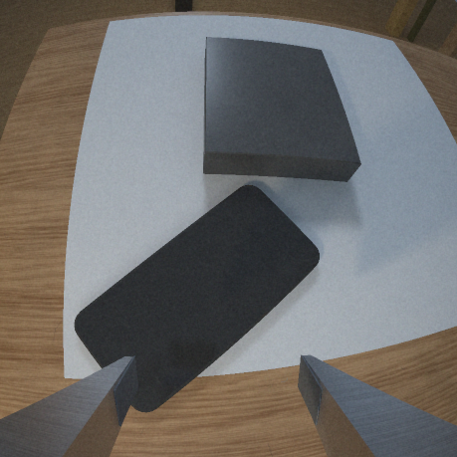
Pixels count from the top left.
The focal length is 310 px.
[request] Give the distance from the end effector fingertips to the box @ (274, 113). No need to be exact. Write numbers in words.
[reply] Nineteen centimetres.
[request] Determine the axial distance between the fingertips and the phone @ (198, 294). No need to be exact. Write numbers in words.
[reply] Seven centimetres.
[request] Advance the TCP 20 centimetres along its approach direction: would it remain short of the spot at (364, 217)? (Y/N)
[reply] N.
